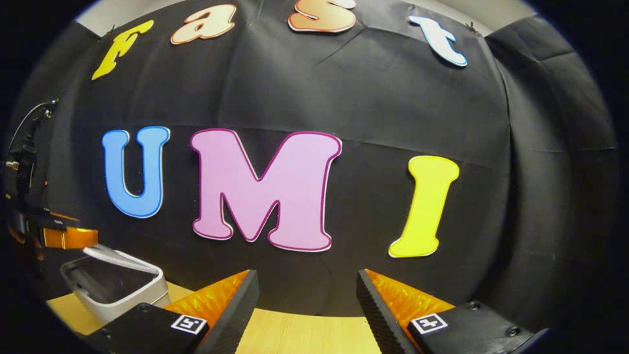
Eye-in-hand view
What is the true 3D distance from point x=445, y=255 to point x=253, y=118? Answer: roughly 0.670 meters
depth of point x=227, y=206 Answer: roughly 0.452 meters
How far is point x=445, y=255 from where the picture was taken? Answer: roughly 0.488 meters
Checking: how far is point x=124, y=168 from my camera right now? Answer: roughly 0.434 meters
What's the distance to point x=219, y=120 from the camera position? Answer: roughly 0.439 meters
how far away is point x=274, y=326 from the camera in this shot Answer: roughly 0.458 meters
